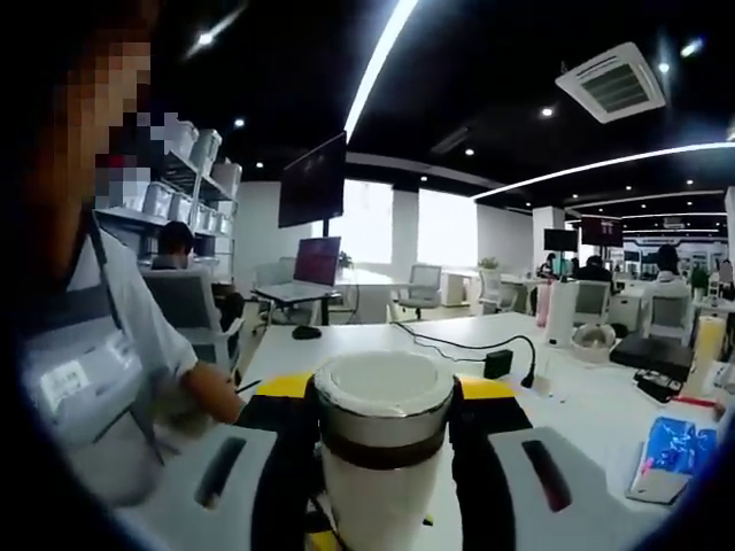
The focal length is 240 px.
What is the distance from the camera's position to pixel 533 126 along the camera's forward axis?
2493 mm

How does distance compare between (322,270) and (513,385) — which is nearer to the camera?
(513,385)

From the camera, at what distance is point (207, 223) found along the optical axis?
2191mm

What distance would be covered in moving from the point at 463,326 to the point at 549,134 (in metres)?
3.51

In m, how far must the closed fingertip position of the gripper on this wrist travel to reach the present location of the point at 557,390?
0.49

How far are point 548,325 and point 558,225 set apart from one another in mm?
6039

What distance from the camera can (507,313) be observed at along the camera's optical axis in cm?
112.0

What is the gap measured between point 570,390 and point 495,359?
20.5 centimetres

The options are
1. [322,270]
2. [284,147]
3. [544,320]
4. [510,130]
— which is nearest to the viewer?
[544,320]

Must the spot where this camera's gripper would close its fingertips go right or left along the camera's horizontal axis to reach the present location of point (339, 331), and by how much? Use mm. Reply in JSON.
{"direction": "left", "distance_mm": 160}

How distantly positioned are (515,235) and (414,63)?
202.05 inches

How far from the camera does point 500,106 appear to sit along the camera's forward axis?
2280mm

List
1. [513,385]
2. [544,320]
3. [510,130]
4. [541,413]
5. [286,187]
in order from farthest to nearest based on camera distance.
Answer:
[510,130]
[286,187]
[544,320]
[513,385]
[541,413]

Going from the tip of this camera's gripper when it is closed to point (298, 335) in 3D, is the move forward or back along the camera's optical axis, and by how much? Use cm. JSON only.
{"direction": "forward", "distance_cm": 59.9}

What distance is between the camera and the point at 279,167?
4.25 m

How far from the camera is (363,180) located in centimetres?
481.2

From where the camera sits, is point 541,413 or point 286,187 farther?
point 286,187

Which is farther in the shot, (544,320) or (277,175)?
(277,175)

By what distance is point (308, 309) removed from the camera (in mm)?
2186

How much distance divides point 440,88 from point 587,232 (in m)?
2.46

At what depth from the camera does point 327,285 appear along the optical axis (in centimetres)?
104.0

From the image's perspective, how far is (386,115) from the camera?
9.619ft

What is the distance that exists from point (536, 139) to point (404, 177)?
2982 mm

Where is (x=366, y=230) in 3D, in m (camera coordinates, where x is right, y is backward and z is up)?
(-0.262, -4.820, 0.758)

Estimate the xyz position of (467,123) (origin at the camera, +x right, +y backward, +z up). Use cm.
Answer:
(126.4, -287.0, 208.1)

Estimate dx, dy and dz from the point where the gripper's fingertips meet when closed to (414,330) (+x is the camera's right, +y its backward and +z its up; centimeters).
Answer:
(11.6, -75.8, -17.8)

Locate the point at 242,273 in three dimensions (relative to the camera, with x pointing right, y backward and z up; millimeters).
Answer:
(-2675, -4188, -115)
